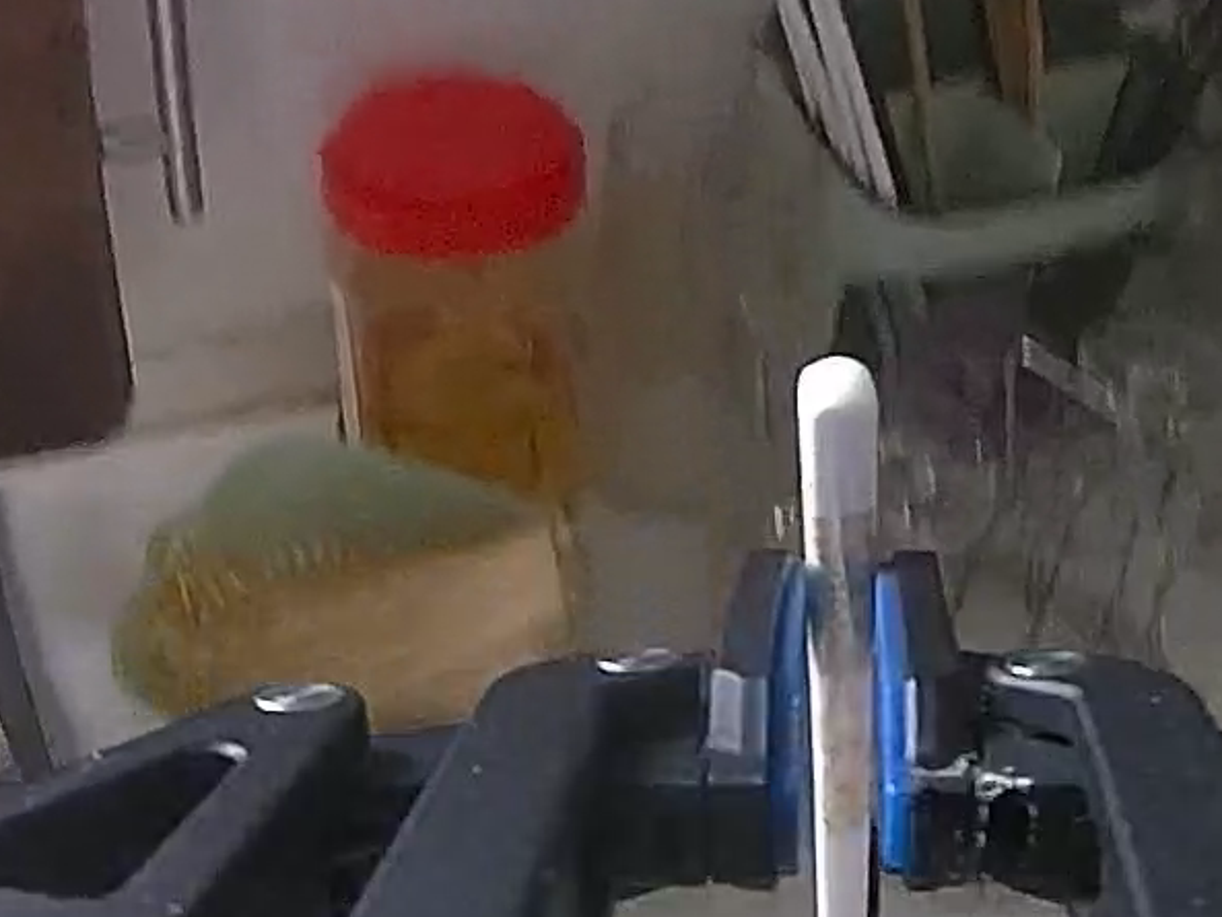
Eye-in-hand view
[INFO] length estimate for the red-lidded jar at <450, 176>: 14.2 cm.
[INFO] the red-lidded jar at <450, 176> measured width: 8.4 cm.
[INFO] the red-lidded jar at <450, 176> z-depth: 49.9 cm.
